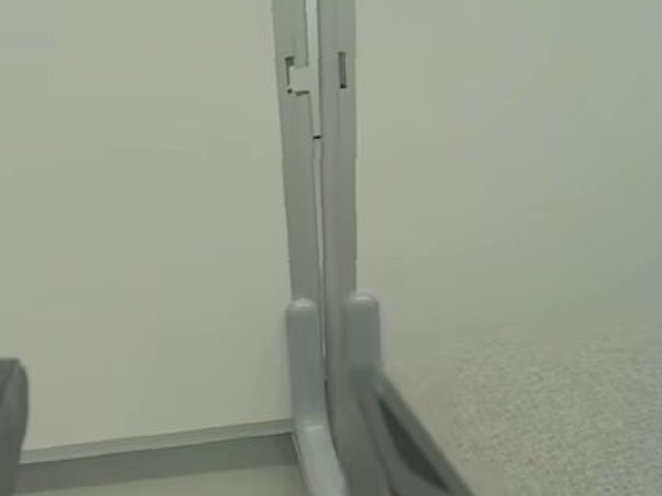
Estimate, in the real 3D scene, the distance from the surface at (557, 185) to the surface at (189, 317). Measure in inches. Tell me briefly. Roughly 16.4 in in a straight line.
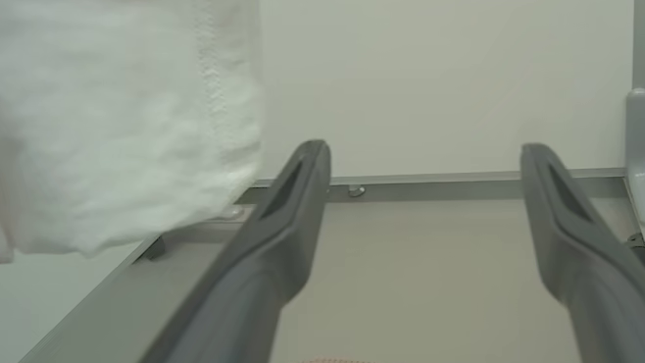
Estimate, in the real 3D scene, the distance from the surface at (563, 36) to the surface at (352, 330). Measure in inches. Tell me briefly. Roughly 23.3 in in a straight line.
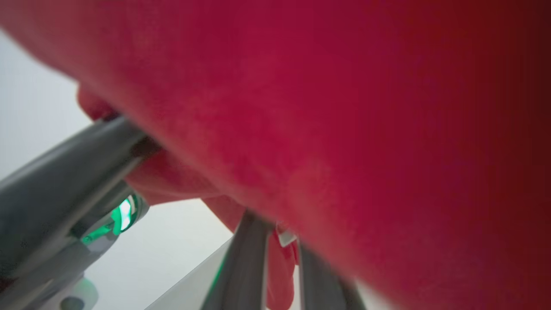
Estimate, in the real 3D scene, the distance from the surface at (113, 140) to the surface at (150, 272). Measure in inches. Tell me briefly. Roughly 30.2 in in a straight line.
